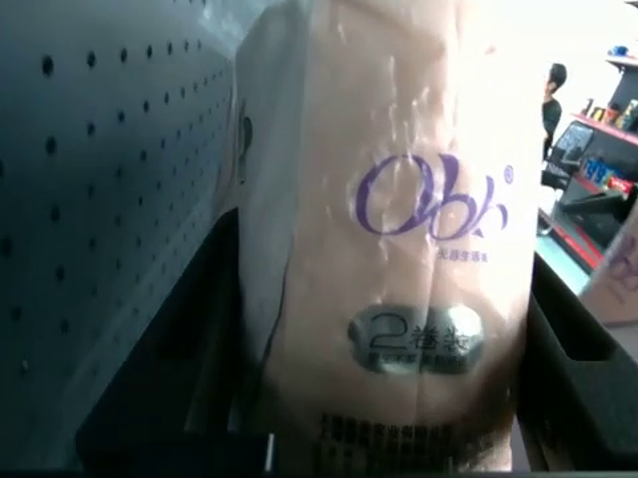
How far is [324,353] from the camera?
3.28 inches

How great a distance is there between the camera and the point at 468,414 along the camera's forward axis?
86mm

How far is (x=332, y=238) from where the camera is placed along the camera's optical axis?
0.267 feet

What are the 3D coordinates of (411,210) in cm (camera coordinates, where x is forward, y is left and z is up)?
(7.9, -1.7, 0.5)

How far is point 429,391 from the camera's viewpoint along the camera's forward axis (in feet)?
0.28

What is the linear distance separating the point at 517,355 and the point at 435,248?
31 millimetres

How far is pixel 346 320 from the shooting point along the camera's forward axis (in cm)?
8.2

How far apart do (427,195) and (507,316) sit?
0.03 metres

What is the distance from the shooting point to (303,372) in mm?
85

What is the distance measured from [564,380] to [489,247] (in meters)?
0.03

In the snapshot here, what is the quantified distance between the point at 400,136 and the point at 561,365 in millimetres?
52

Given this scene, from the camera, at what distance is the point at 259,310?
91 millimetres

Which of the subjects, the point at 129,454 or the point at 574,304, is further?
the point at 574,304

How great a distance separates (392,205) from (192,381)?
0.05 meters

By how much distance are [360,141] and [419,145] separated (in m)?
0.01

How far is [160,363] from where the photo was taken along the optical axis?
3.16 inches

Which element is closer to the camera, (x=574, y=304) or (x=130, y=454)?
(x=130, y=454)

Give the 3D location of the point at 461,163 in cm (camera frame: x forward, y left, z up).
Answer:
(8.0, -2.6, 1.4)

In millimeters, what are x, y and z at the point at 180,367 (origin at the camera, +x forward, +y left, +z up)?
(80, 25, -23)

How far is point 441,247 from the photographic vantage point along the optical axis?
0.262ft
